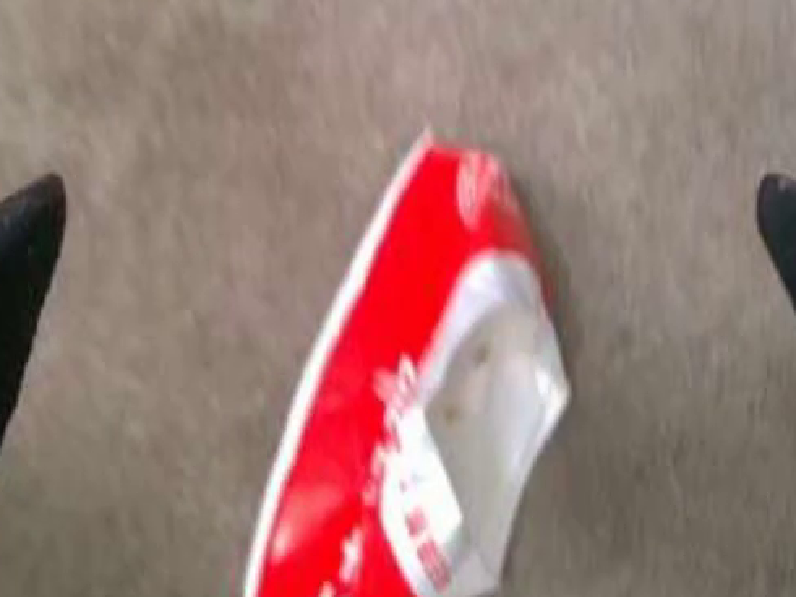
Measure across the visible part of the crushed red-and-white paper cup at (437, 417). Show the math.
Actual size ≈ 9.1 cm
Endpoints: (305, 367), (537, 456)
Apparent size = √((537 − 305)² + (456 − 367)²) = 248 px
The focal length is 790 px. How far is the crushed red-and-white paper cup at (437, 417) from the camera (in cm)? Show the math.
Distance = focal length × actual size / apparent size = 790 × 9.1 / 248 = 29.0 cm
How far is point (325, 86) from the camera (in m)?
0.38
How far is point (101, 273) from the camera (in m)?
0.36
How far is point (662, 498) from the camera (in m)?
0.29
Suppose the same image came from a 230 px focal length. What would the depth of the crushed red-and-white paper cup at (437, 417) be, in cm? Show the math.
Distance = focal length × actual size / apparent size = 230 × 9.1 / 248 = 8.4 cm
